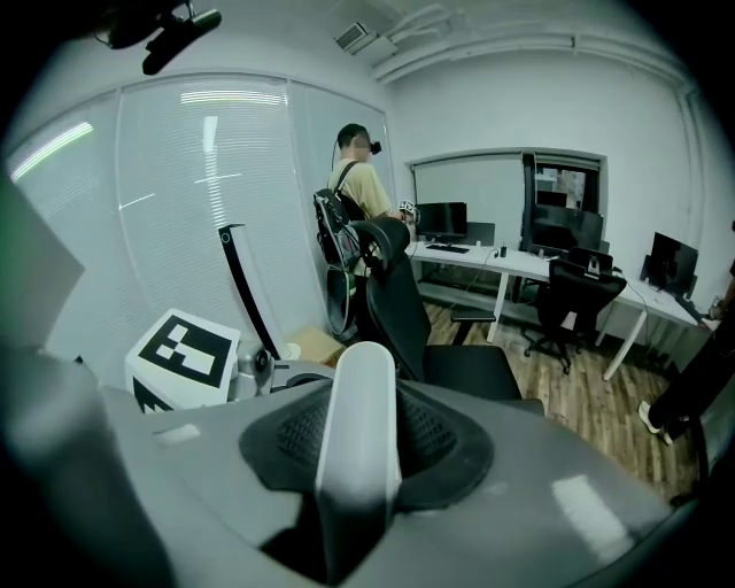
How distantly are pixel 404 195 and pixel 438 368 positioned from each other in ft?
6.55

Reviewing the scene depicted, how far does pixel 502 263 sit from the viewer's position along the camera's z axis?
45.28 inches

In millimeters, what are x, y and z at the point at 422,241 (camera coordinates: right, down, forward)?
(686, -653, 2029)

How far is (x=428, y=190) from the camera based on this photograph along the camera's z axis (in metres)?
1.93

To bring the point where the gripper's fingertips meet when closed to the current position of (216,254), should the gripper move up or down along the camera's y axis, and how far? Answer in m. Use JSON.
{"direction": "up", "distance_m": 0.297}

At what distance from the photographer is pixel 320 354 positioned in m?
1.07

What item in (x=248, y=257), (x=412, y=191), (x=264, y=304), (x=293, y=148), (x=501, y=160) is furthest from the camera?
(x=412, y=191)

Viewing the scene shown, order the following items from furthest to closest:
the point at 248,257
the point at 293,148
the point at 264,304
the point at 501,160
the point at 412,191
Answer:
the point at 412,191, the point at 501,160, the point at 293,148, the point at 264,304, the point at 248,257

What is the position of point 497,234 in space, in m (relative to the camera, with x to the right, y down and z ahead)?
(1.467, -0.670, 1.610)

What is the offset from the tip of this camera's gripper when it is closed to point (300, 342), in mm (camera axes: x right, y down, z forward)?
(-472, 296, 1089)

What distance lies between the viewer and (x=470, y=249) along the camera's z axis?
5.106 ft

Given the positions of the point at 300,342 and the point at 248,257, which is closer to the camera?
the point at 248,257

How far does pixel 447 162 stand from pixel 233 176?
2107 mm

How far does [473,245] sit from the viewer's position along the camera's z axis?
1654mm

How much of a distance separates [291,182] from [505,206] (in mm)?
2052

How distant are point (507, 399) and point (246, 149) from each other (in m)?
1.95

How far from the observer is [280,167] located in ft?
3.17

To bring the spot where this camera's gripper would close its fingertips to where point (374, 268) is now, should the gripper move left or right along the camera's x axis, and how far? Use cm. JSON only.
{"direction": "right", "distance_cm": 3.3}

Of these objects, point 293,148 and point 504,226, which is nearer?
point 293,148

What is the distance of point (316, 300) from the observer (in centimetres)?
143.5

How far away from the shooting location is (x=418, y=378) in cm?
49.9

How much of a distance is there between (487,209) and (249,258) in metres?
2.22

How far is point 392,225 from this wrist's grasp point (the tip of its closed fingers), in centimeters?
51.6

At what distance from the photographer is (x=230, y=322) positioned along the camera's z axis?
97.3cm

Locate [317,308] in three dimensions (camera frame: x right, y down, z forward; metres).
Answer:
(-0.418, 0.116, 1.457)

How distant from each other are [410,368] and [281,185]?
1313mm

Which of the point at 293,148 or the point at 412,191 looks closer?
the point at 293,148
